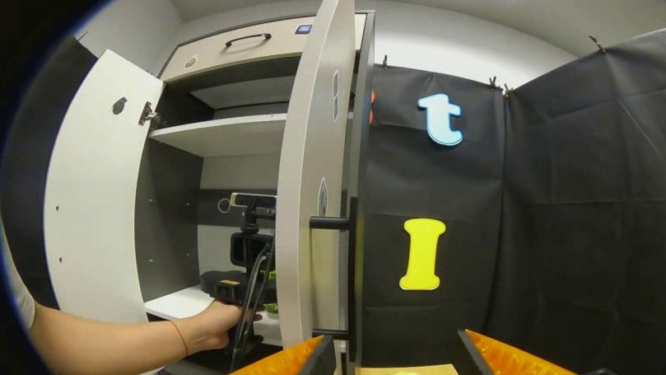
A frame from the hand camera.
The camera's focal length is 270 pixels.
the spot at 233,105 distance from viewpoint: 0.746 metres
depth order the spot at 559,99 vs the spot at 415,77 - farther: the spot at 415,77
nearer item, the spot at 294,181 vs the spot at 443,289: the spot at 294,181
